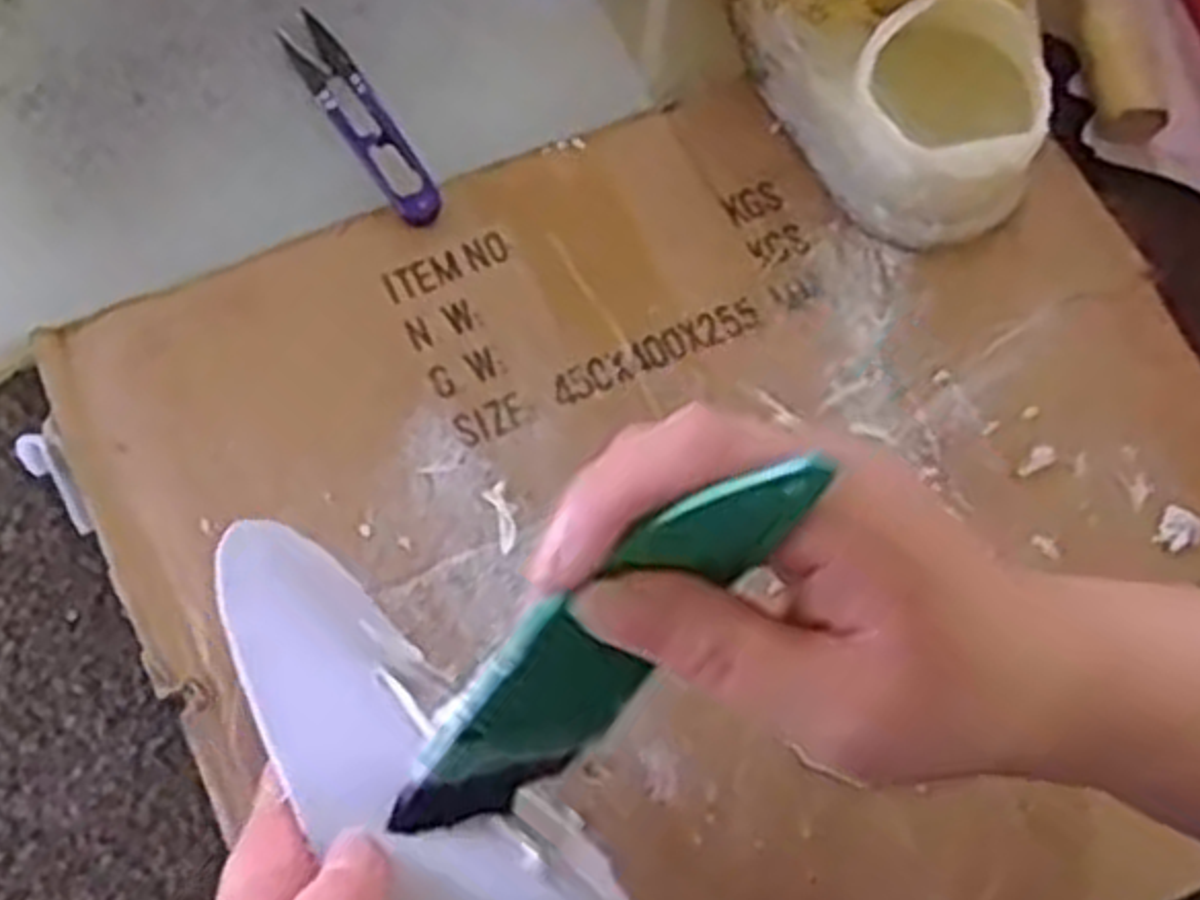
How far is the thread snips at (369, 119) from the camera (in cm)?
55.0
